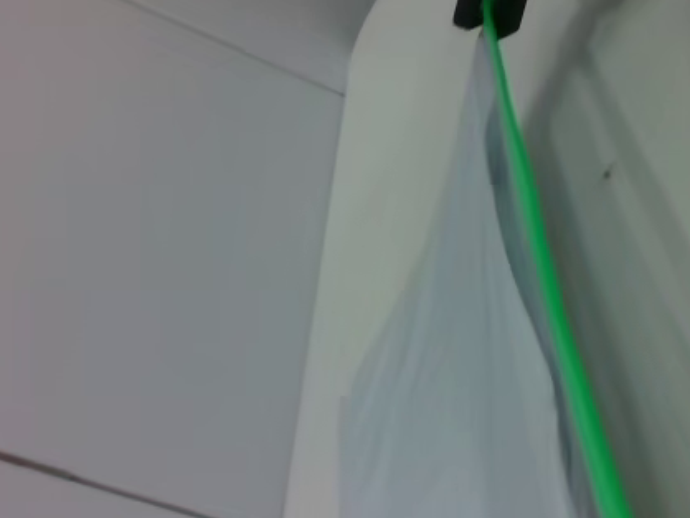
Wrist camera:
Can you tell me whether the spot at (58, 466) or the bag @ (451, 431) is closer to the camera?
bag @ (451, 431)
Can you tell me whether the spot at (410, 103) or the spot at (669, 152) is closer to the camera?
spot at (669, 152)
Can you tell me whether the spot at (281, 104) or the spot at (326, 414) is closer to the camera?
spot at (326, 414)
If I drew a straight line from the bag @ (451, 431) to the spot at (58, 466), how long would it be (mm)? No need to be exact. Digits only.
245
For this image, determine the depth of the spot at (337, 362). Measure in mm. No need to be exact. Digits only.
571
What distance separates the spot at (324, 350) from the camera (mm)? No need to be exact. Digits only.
606
